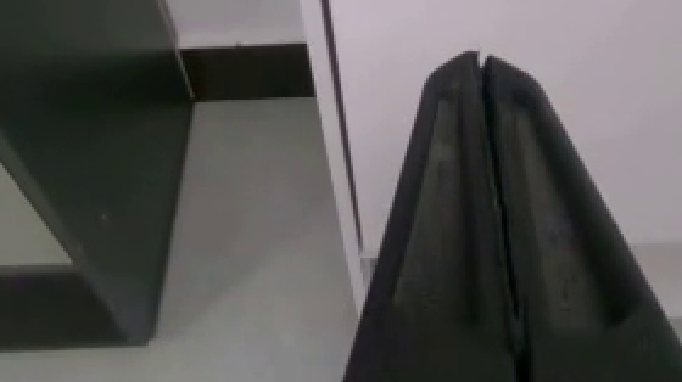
**Question:** Does the gap between the lens and the surface at <395, 86> exceed 160 millimetres?
**Answer:** yes

**Question:** Guess how far the surface at <86, 268> is from the lens. Roughly is fine. Spell it out.
**Answer:** four hundred eighty-two millimetres

**Question:** Measure the straight-line distance from the surface at <86, 268> to the surface at <120, 283>. Roughly is fine. Spell it out.
**Answer:** forty-four millimetres

**Question:** Which is the more faraway one, the surface at <208, 6> or the surface at <120, 283>?
**Answer:** the surface at <208, 6>

